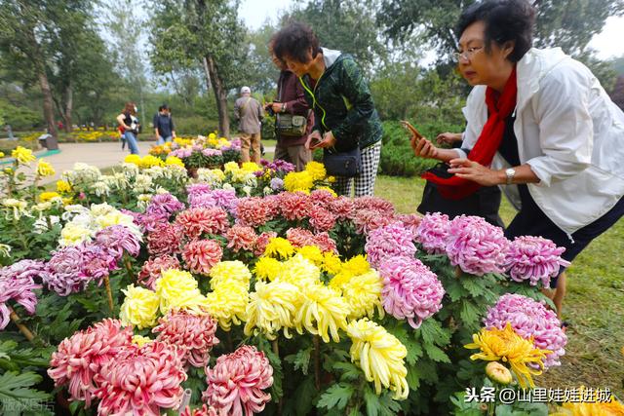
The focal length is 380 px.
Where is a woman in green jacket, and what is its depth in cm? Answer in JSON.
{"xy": [333, 101], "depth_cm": 179.1}
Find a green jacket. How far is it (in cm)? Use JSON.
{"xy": [343, 103], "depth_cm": 178.5}
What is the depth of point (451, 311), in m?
1.024
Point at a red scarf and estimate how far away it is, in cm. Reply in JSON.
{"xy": [483, 141], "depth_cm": 137.1}
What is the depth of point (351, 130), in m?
1.772
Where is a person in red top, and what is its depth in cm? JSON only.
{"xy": [292, 107], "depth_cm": 240.1}
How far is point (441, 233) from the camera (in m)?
1.092
